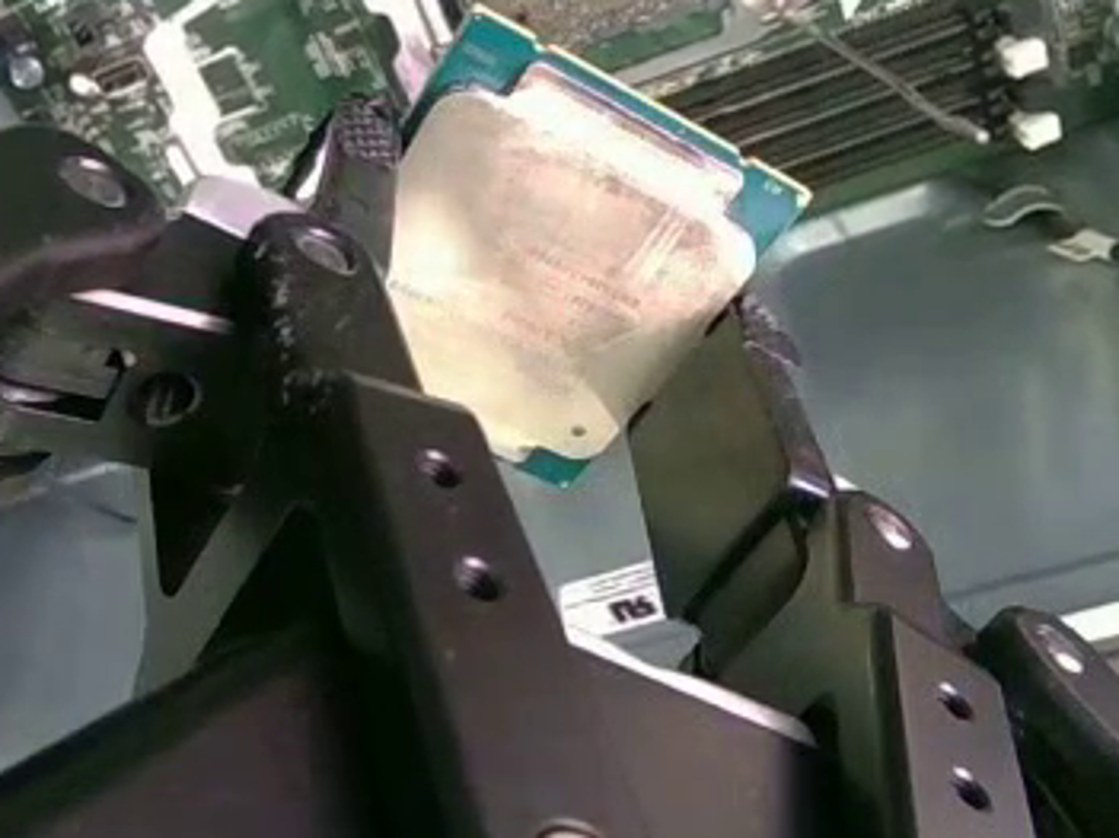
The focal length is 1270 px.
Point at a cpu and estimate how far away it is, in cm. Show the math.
Position in the image: (562, 240)
Edge pixels: (396, 173), (688, 343)
Span in the image = sqrt((688 - 396)^2 + (343 - 173)^2) = 338 px
True span: about 3.9 cm
Depth = focal length * true span / span in the image = 1270 * 3.9 / 338 = 14.7 cm
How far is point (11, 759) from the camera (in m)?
0.284
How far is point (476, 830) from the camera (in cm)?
6.1
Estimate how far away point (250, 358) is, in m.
0.105
